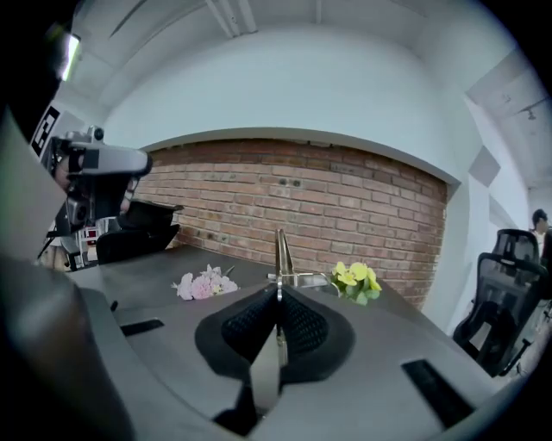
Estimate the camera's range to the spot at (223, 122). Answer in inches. ~22.2 inches
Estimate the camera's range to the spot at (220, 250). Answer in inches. ~28.4 inches
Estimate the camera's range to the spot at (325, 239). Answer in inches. ~25.0 inches
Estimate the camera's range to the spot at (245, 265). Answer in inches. ~24.3 inches
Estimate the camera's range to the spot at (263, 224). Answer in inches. ~26.8 inches
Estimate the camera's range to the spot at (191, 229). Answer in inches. ~29.6 inches
